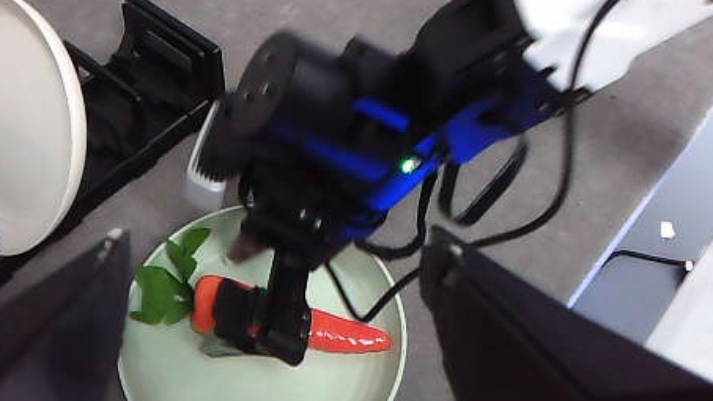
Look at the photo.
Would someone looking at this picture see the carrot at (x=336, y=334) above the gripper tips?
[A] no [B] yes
[A] no
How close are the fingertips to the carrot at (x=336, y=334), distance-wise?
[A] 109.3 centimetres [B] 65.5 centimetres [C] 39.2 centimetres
[C] 39.2 centimetres
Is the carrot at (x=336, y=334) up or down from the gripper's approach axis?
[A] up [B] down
[B] down
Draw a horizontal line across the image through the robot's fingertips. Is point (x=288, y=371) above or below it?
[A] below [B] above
[A] below
